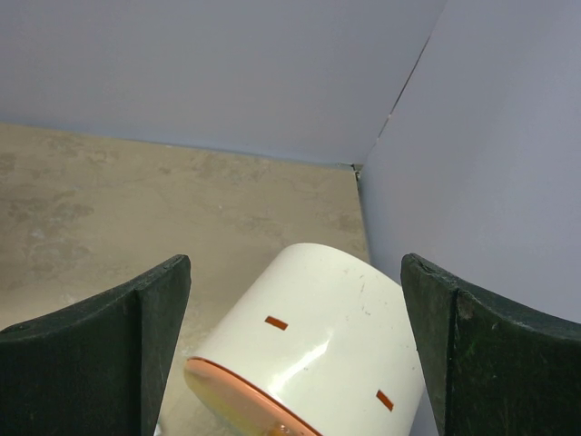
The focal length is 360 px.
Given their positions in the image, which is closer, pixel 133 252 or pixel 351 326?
pixel 351 326

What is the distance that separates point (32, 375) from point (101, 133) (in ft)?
2.563

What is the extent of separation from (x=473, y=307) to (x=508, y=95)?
429mm

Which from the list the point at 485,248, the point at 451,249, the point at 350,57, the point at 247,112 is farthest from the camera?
the point at 247,112

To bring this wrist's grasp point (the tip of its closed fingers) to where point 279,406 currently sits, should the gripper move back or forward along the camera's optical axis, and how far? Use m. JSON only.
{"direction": "forward", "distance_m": 0.122}

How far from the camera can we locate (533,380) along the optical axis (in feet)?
0.219

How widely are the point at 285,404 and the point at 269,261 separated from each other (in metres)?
0.370

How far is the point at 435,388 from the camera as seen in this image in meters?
0.116

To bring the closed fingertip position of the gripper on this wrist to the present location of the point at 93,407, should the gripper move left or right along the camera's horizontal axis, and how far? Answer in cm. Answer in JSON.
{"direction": "left", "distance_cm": 4.4}

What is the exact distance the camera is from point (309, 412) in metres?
0.273

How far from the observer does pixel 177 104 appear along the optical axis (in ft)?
2.253

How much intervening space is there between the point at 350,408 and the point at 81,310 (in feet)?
0.826

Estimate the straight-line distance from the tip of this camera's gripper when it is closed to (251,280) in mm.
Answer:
469

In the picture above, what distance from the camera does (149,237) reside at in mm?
611

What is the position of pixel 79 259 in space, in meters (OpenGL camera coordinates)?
(-0.346, -0.058, -0.563)

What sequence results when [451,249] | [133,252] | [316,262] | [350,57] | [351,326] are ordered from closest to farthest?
[351,326], [316,262], [451,249], [133,252], [350,57]

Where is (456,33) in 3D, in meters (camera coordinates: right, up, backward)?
(0.243, 0.288, -0.536)

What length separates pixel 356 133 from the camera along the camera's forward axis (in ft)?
2.510

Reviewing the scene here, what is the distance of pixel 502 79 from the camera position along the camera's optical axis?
0.434 meters

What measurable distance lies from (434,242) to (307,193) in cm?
29.2

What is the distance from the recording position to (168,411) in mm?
470

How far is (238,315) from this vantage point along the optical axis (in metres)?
0.345

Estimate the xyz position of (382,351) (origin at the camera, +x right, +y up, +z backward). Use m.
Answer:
(0.078, -0.116, -0.321)

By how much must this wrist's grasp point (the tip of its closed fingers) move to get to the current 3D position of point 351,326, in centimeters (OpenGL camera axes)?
(5.1, -7.9, -17.5)

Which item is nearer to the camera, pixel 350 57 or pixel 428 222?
pixel 428 222

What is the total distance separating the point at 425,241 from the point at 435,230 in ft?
0.095
